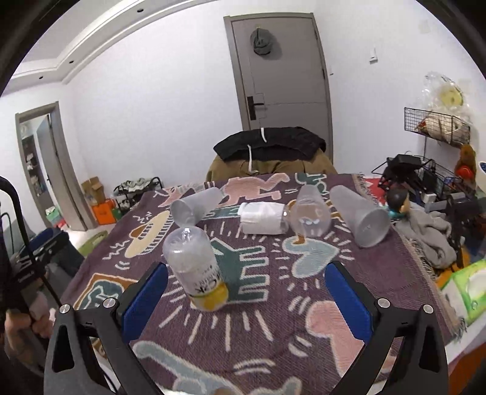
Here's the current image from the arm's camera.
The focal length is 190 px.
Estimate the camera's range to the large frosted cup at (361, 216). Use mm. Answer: The camera sees the large frosted cup at (361, 216) at a depth of 291 millimeters.
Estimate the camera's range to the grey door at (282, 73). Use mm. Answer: The camera sees the grey door at (282, 73) at a depth of 1382 millimeters.
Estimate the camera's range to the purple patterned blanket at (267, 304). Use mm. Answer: The camera sees the purple patterned blanket at (267, 304) at a depth of 255 millimeters.
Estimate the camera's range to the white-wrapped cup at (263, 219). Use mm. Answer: The camera sees the white-wrapped cup at (263, 219) at a depth of 376 millimeters.
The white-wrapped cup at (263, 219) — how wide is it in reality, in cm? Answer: The true width of the white-wrapped cup at (263, 219) is 9.5 centimeters.
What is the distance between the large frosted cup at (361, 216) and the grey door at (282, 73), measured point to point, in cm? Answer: From the large frosted cup at (361, 216) to the grey door at (282, 73) it is 168.1 centimeters.
